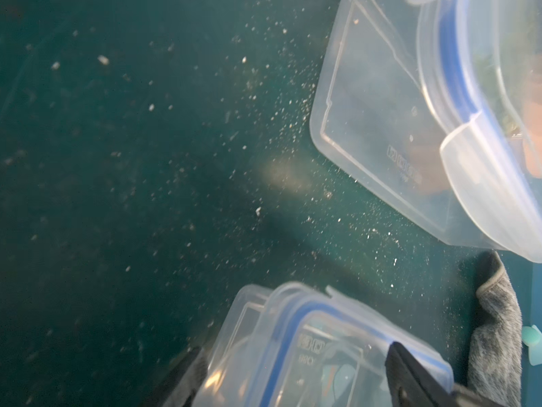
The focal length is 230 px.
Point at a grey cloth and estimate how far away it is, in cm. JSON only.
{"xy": [496, 348], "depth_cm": 26.7}
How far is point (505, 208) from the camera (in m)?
0.12
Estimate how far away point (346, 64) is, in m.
0.16
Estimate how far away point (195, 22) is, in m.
0.10
